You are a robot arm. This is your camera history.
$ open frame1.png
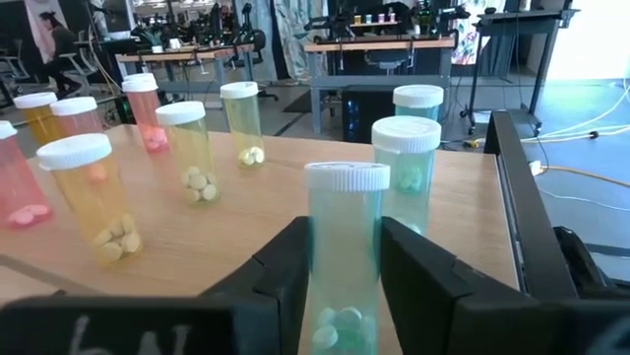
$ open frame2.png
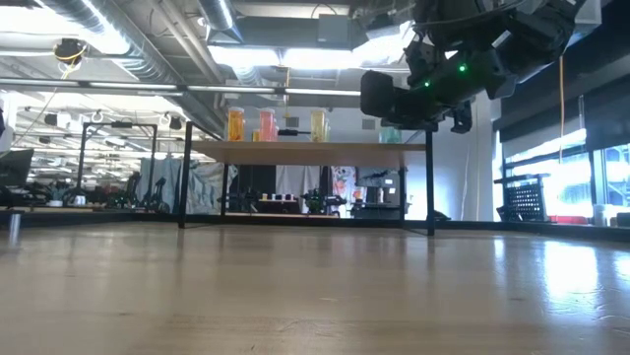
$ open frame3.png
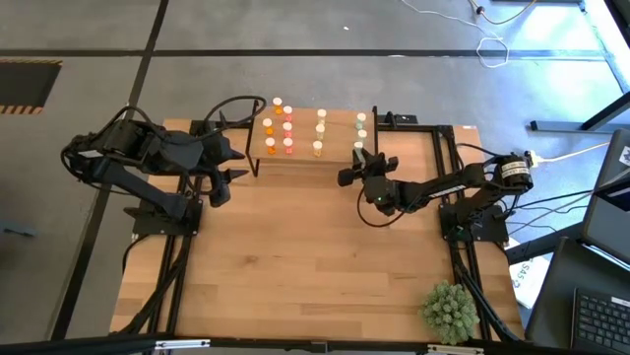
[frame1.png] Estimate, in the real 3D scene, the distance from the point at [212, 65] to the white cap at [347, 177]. 3.587m
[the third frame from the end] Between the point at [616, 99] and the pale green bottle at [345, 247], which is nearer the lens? The pale green bottle at [345, 247]
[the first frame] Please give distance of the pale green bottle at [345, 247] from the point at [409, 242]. 0.023m
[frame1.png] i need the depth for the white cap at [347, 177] 0.091m
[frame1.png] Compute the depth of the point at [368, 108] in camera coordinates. 2.847m
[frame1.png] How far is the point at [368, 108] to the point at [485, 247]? 2.802m
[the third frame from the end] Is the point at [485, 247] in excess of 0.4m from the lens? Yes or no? No
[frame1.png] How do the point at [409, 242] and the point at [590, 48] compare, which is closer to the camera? The point at [409, 242]
